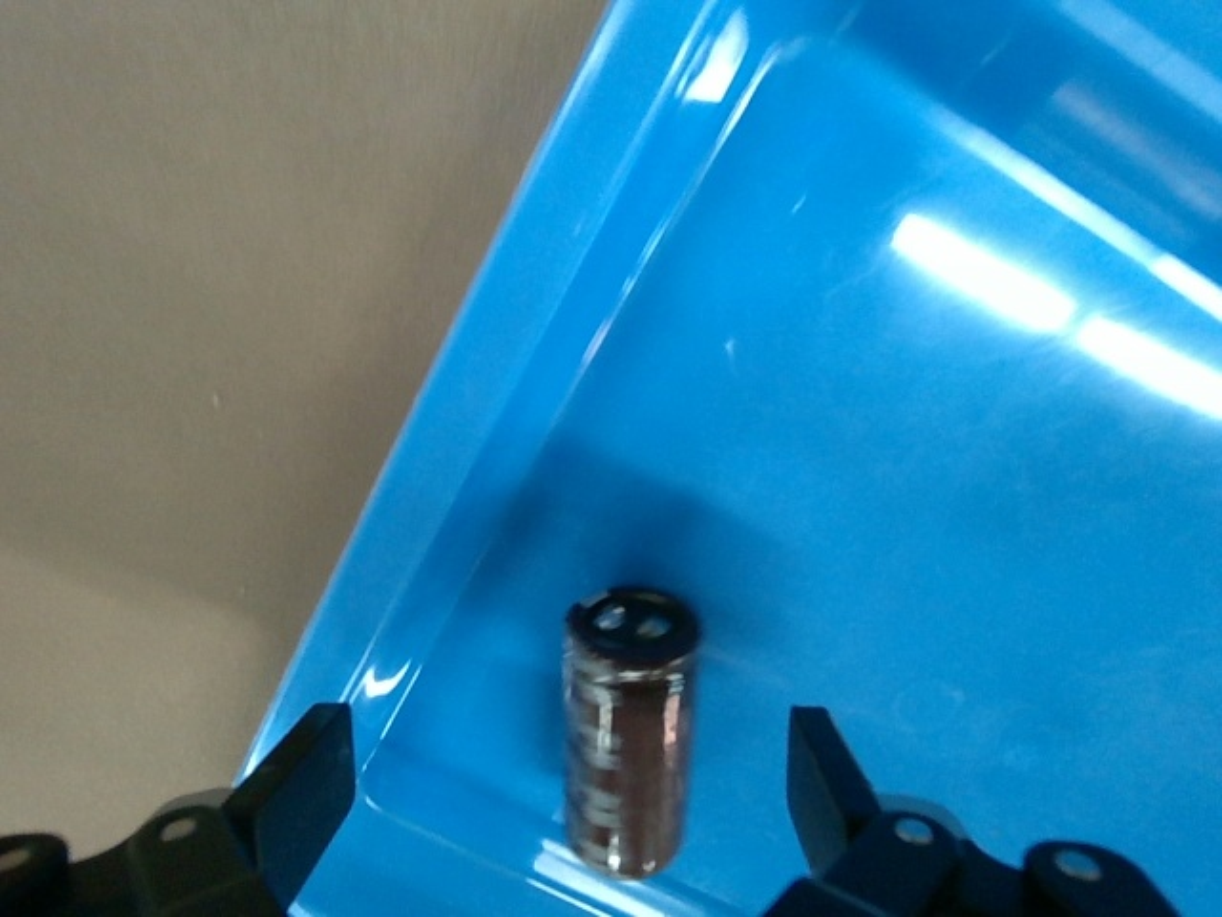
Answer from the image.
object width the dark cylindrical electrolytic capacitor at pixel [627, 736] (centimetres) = 2.9
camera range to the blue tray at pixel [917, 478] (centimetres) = 15.6
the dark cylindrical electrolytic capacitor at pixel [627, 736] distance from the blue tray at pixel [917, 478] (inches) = 3.2
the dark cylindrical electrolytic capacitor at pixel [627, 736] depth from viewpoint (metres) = 0.158
